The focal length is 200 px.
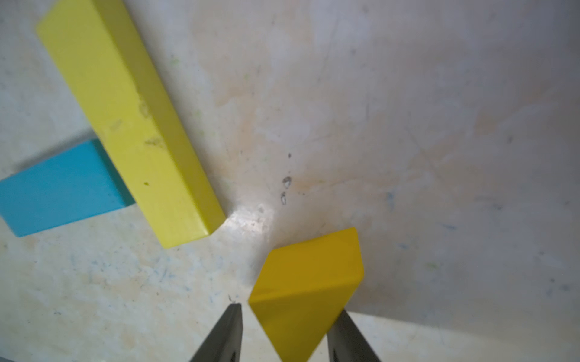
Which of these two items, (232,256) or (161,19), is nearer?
(161,19)

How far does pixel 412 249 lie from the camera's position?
7.8 centimetres

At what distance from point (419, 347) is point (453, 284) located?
0.036 metres

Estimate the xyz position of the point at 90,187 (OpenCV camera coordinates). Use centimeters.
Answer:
(-8.5, -0.2, 8.8)

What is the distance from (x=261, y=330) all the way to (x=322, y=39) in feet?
0.426

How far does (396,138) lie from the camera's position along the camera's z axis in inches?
2.63

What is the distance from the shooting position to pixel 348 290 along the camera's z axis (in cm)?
6.4

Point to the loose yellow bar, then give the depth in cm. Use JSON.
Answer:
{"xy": [125, 118], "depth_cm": 7.2}

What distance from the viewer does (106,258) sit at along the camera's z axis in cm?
12.6

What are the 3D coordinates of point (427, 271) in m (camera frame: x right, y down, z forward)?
(0.056, 0.029, 0.079)

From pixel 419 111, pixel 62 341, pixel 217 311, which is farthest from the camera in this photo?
pixel 62 341

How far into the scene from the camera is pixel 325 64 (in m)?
0.065

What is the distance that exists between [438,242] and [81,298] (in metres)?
0.227

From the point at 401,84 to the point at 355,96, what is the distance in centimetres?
1.3

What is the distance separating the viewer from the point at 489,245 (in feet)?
0.233

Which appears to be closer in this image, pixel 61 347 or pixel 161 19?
pixel 161 19

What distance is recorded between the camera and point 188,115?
8.1cm

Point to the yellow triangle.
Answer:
(309, 291)

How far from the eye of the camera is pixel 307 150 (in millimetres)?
75
